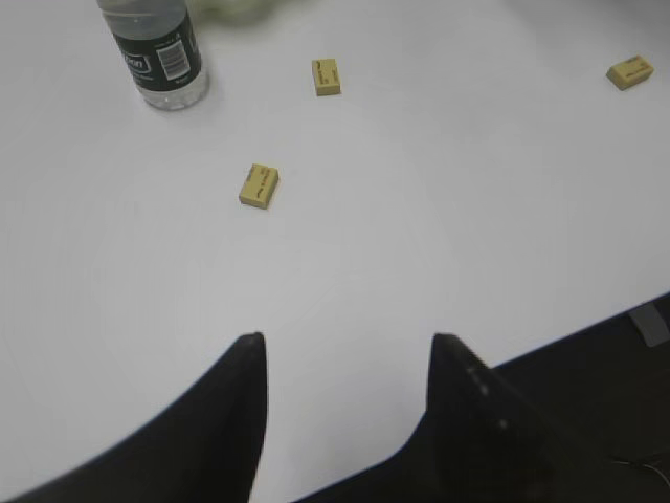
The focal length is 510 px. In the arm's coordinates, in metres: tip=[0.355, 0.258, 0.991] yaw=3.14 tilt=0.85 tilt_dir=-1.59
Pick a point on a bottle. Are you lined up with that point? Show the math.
Bottle: pixel (157, 52)
Where the gripper would land if it went straight down: (332, 460)
Error right in the picture ≈ -0.134 m
Error up in the picture ≈ 0.273 m
Picture right, in the arm's axes = (cos(yaw), sin(yaw)) = (cos(3.14), sin(3.14)) = (-1.000, 0.002)
Picture up, in the arm's axes = (-sin(yaw), cos(yaw)) = (-0.002, -1.000)
Move = error right × picture right + error up × picture up = -0.134 × (-1.000, 0.002) + 0.273 × (-0.002, -1.000) = (0.133, -0.273) m
New position = tip + move = (0.355, 0.258) + (0.133, -0.273) = (0.488, -0.015) m
Distance to move = √(0.133² + (-0.273)²) = 0.304 m
Lined up (within 0.02 m)? 0.304 ≥ 0.02, so no
